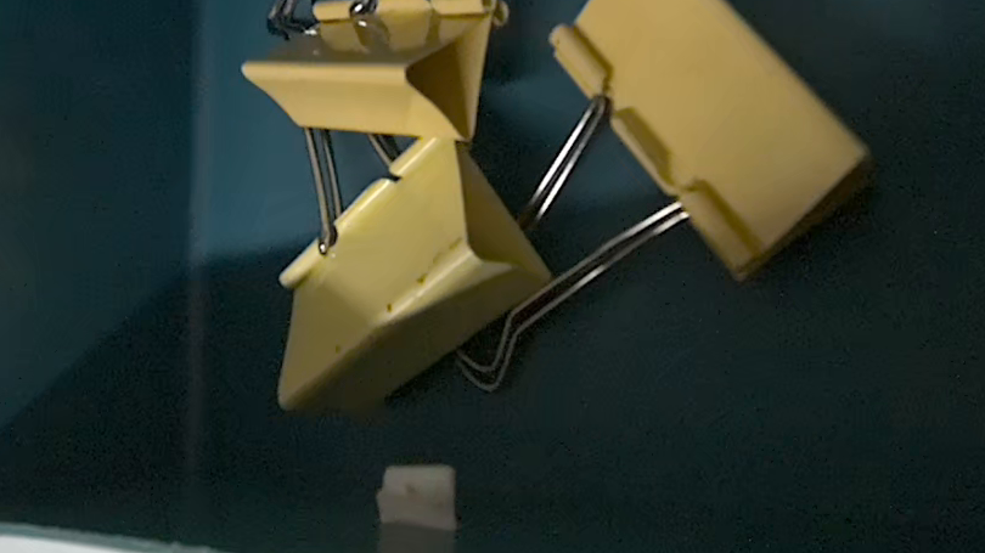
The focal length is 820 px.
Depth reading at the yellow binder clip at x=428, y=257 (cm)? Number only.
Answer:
14
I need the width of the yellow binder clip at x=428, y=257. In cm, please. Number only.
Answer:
3
